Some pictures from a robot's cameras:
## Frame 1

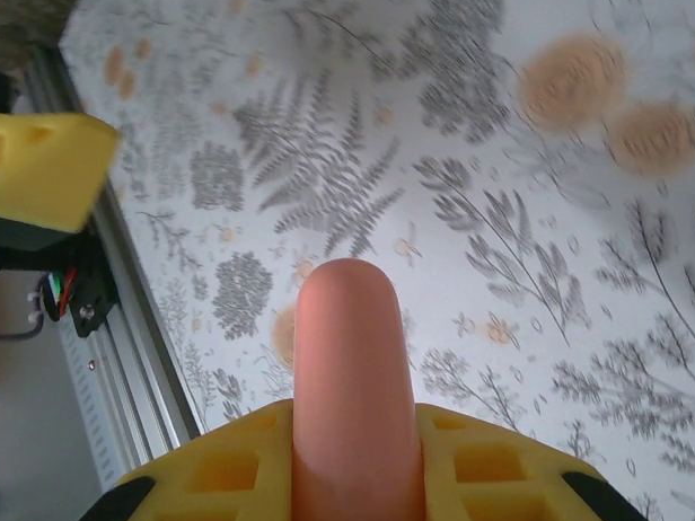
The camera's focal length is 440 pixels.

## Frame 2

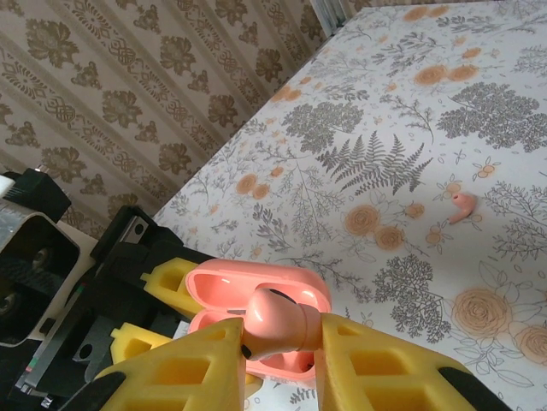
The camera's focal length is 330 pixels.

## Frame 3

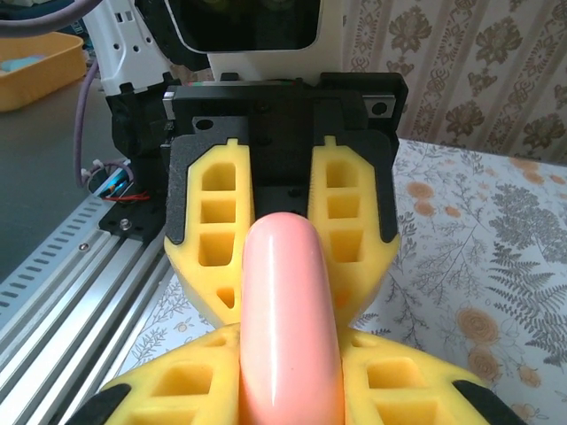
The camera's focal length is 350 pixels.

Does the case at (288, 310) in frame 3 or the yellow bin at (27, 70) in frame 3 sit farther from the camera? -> yellow bin
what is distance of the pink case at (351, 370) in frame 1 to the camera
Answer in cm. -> 7.3
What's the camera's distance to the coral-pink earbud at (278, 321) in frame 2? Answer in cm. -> 7.9
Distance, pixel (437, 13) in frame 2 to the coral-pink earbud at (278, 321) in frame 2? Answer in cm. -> 62.0
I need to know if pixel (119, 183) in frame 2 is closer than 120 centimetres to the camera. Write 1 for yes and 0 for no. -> 1
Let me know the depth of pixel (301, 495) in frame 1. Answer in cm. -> 6.5
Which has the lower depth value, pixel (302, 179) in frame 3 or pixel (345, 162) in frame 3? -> pixel (345, 162) in frame 3
